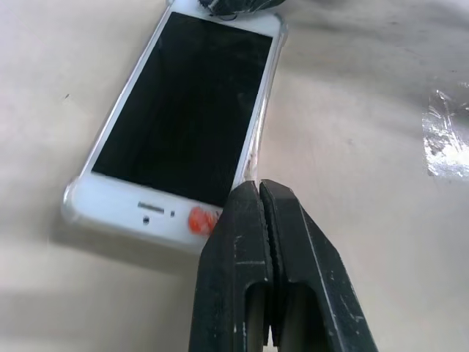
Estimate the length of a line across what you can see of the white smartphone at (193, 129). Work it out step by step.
Real size ≈ 5.7 cm
Edges: (123, 91), (247, 159)
Size in the image = √((247 - 123)² + (159 - 91)²) = 141 px
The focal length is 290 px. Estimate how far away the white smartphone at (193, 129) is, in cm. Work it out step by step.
Depth = focal length · real size / size in the image = 290 · 5.7 / 141 = 11.7 cm
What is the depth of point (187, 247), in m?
0.091
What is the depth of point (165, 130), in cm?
10.8
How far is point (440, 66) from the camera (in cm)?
14.6
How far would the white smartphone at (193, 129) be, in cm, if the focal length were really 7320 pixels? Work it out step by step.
Depth = focal length · real size / size in the image = 7320 · 5.7 / 141 = 295.9 cm
